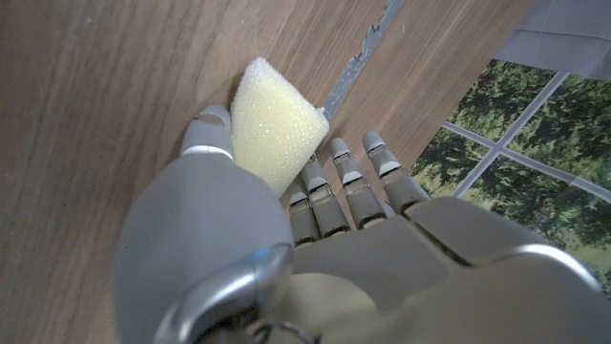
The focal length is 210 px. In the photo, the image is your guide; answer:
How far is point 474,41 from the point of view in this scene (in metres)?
0.281

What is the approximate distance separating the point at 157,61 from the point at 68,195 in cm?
8.1

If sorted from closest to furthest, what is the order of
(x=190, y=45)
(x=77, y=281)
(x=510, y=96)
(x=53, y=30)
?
(x=53, y=30)
(x=190, y=45)
(x=77, y=281)
(x=510, y=96)

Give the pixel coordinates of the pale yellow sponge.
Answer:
(274, 124)

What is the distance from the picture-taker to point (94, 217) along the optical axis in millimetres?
125

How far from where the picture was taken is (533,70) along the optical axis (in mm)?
306

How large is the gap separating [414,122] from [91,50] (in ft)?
1.079

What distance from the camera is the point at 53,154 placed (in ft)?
0.330

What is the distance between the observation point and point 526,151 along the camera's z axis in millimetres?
292

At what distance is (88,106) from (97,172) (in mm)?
34

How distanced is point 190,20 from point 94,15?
3.6 cm

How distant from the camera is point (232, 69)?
0.414ft

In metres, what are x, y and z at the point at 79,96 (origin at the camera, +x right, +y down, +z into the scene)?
(-0.099, -0.033, 0.096)

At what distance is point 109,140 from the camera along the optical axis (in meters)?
0.110

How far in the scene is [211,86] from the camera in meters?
0.124

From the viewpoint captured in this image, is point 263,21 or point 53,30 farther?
point 263,21

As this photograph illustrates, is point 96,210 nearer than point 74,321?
Yes

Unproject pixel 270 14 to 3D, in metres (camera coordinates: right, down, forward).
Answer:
(-0.017, -0.086, 0.123)
